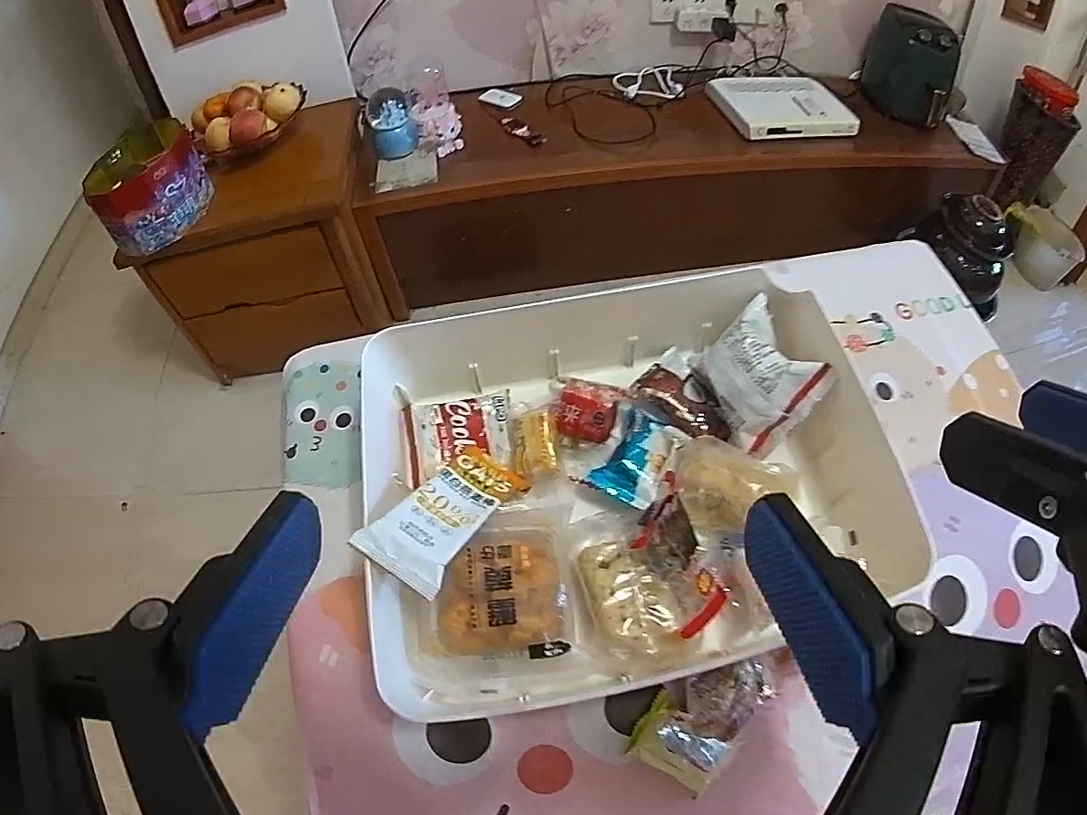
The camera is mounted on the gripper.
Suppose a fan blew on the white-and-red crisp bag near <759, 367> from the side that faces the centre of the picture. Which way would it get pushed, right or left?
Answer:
right
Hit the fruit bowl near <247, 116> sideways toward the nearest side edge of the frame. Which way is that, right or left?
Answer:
left
